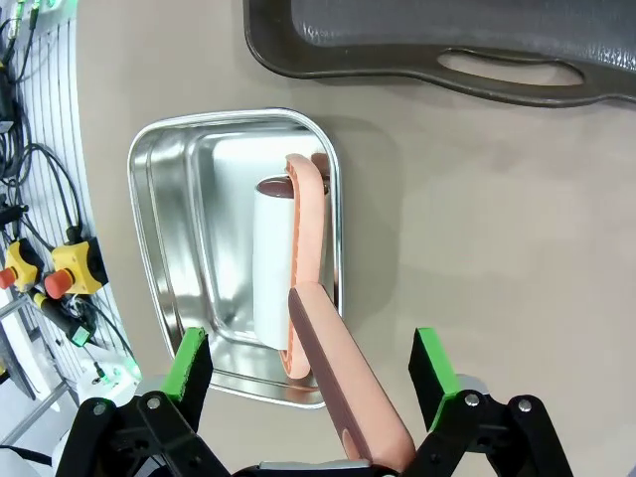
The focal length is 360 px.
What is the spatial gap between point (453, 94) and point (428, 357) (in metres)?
0.146

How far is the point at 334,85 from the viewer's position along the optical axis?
20.0 centimetres

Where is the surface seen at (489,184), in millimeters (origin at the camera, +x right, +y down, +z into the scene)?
(101, -36, 195)

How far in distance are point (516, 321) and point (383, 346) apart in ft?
0.323

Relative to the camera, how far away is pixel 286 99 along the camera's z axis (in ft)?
0.690

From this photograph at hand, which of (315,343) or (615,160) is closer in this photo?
(315,343)

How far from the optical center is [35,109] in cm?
44.6

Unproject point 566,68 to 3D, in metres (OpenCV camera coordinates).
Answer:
(0.144, -0.103, 0.155)

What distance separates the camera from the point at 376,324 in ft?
0.819

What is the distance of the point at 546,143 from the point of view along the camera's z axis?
17.6 cm

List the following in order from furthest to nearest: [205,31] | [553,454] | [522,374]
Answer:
[522,374] → [205,31] → [553,454]

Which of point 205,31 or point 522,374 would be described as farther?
point 522,374

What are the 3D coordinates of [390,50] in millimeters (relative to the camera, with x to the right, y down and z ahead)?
(39, -107, 176)

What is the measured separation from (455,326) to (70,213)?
585 mm

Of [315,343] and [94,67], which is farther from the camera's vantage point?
[94,67]

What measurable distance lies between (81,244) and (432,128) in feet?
1.691

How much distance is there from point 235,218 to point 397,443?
0.190 m

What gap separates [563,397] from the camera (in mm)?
229

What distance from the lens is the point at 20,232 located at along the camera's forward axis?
0.568m

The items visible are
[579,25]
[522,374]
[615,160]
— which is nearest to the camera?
[579,25]

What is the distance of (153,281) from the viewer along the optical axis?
0.218 metres

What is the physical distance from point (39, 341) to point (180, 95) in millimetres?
856

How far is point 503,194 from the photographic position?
0.195 metres
